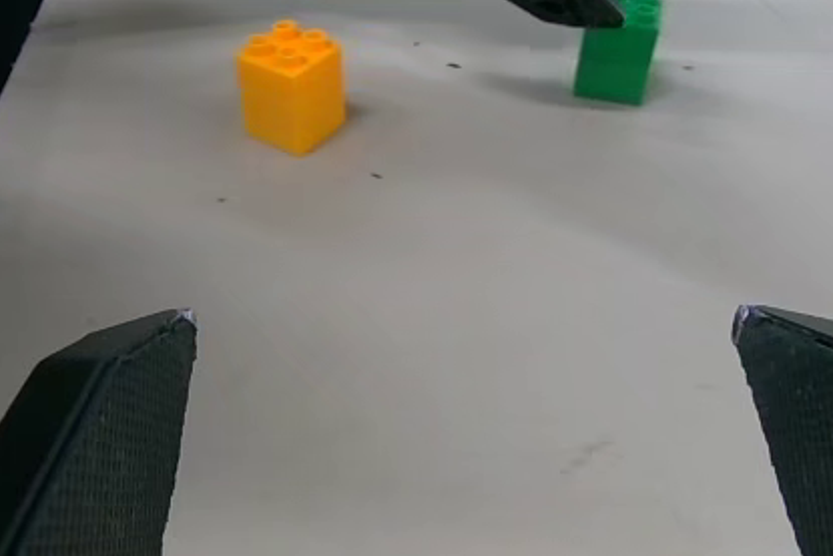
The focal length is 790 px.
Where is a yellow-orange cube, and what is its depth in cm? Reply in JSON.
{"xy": [290, 85], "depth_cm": 29.2}
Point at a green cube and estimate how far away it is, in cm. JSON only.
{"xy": [619, 51], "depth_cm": 33.0}
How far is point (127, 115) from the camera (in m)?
0.329
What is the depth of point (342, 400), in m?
0.220
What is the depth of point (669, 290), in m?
0.256
